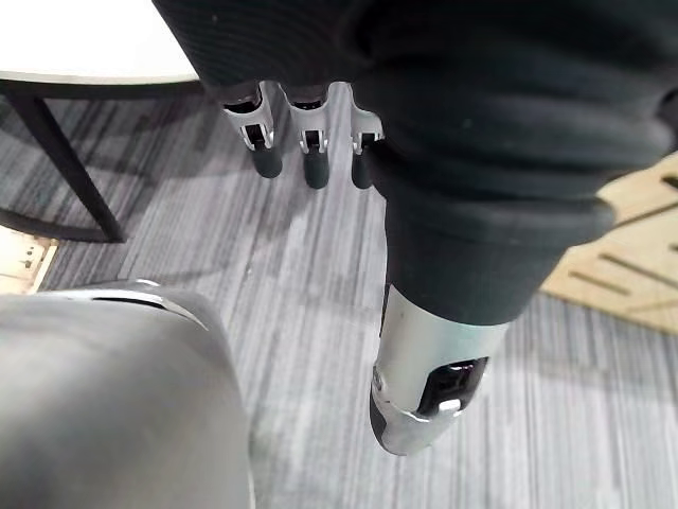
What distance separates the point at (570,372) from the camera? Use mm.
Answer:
Around 753 millimeters.
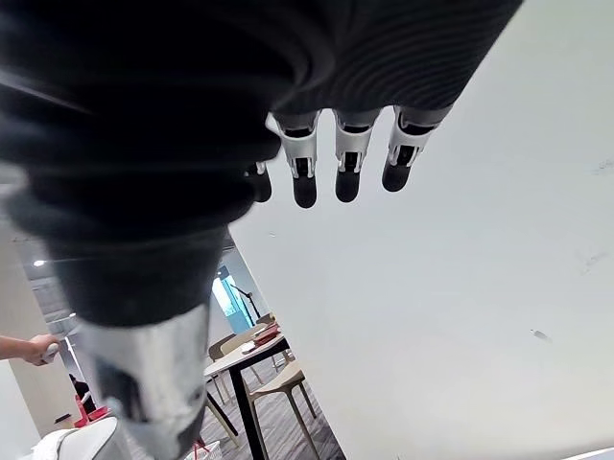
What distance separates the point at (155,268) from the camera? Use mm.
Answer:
Around 62 millimeters.
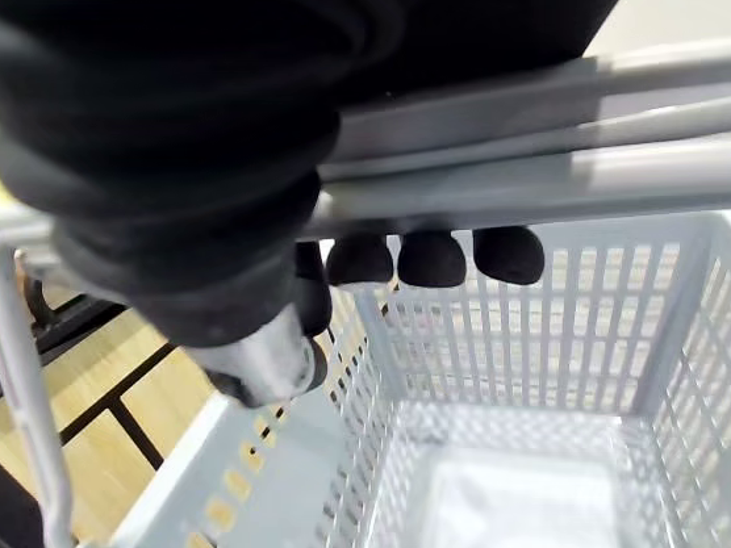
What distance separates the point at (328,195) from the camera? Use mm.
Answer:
Around 92 millimeters.
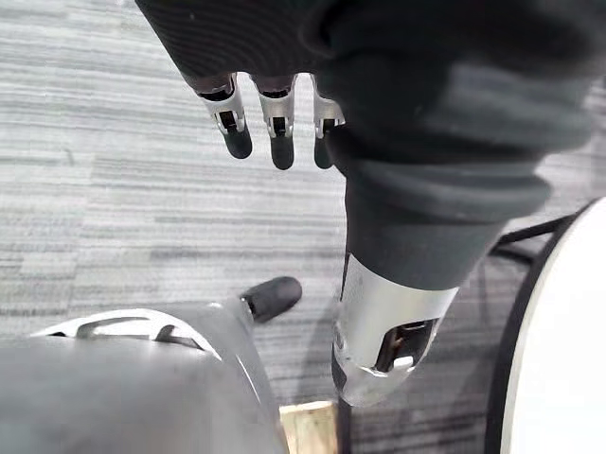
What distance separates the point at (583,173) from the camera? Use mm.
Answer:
Around 854 millimeters.
